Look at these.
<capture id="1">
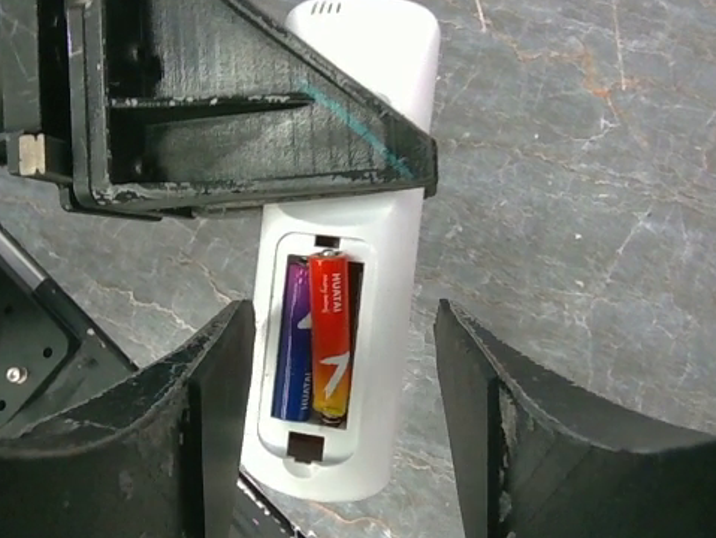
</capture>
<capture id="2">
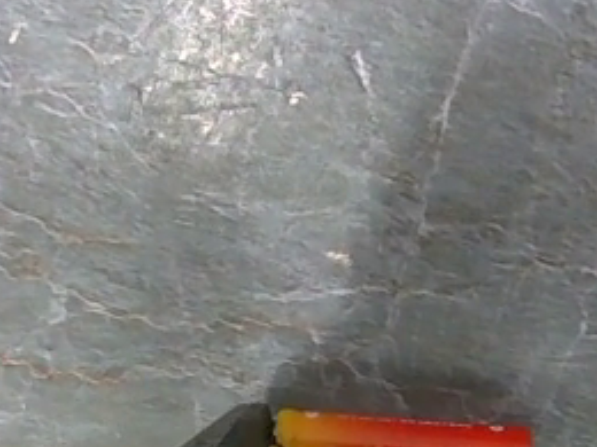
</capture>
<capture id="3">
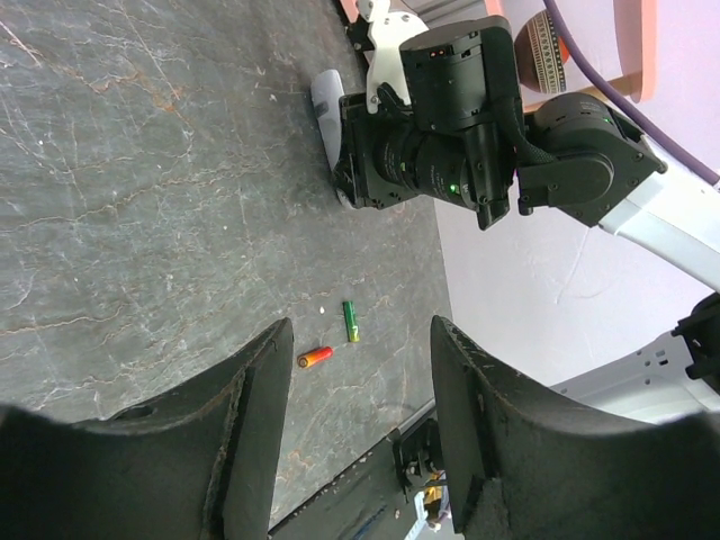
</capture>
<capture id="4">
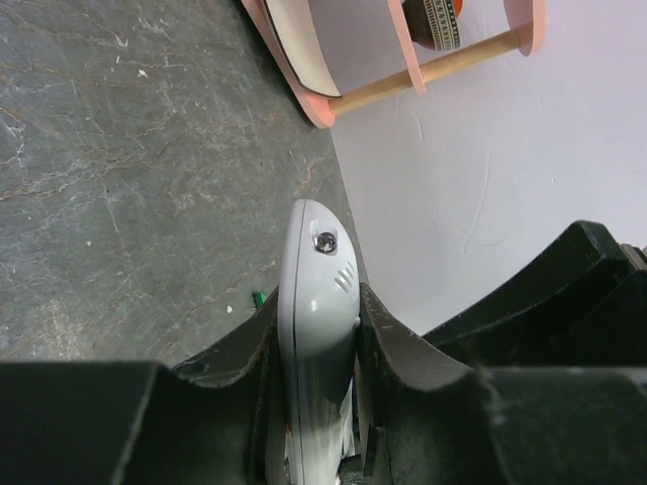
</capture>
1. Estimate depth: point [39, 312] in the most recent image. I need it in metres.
0.196 m
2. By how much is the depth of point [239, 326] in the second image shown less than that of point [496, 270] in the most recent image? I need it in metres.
0.592 m
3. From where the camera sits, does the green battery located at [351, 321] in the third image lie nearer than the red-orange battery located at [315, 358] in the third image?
Nope
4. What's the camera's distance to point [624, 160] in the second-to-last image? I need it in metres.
0.270 m
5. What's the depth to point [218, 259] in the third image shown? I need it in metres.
0.310 m
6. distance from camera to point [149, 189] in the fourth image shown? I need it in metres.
0.287 m
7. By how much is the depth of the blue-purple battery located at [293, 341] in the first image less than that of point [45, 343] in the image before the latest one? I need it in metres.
0.045 m
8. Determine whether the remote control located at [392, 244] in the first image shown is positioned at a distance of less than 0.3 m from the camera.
Yep
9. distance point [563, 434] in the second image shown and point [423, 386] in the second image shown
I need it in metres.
0.025 m
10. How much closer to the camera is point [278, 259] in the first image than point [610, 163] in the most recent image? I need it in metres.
0.514 m
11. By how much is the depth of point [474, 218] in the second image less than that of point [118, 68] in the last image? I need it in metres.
0.146 m
